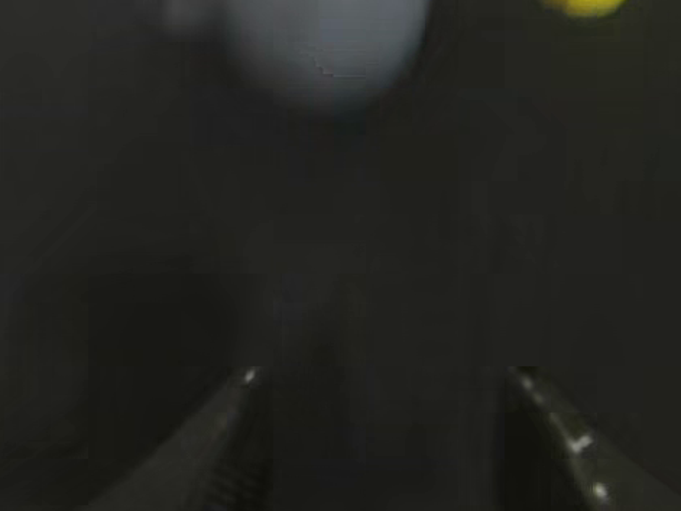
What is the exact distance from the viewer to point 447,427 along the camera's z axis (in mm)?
240

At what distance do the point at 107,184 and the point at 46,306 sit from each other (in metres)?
0.051

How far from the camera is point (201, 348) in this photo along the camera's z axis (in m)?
0.253

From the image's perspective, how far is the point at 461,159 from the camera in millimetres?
279

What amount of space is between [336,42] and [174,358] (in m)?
0.128

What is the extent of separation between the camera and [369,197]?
274mm

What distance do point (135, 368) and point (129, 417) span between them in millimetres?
17

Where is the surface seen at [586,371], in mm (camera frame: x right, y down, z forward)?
(85, 40, 245)

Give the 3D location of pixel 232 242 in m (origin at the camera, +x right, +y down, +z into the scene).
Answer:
(-0.041, -0.005, 0.269)

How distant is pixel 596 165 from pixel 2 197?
231 mm

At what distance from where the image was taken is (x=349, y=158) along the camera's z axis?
28.1 centimetres

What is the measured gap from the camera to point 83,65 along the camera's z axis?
11.99 inches

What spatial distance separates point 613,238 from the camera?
26.4cm

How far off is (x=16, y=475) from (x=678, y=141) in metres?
0.270

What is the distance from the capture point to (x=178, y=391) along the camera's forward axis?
0.248m

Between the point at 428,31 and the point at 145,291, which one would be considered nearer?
the point at 145,291

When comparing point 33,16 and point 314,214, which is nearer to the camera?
point 314,214

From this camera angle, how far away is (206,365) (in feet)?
0.823

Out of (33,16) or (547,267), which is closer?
(547,267)

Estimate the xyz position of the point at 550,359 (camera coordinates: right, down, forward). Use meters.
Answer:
(0.073, 0.036, 0.247)
